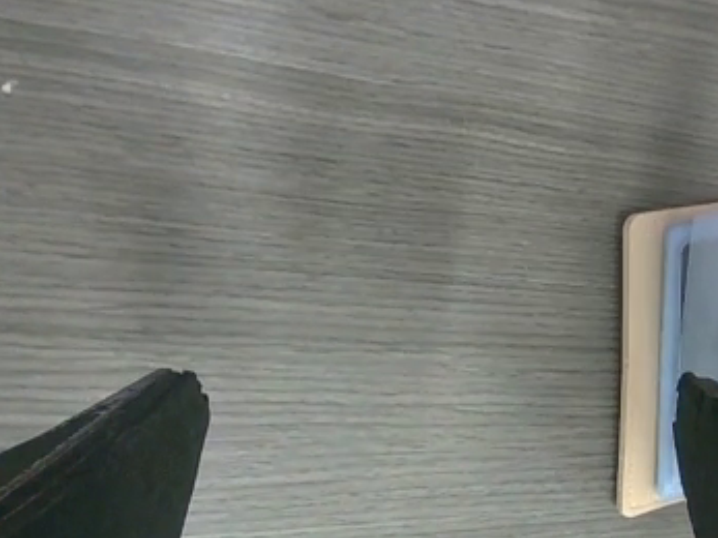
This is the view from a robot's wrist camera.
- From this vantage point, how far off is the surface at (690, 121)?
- 24.5 centimeters
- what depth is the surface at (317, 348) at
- 22.4 centimeters
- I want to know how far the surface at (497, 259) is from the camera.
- 23.5 centimeters
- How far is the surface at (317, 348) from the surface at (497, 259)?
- 5.8 centimeters
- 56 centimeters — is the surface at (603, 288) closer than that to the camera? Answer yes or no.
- yes
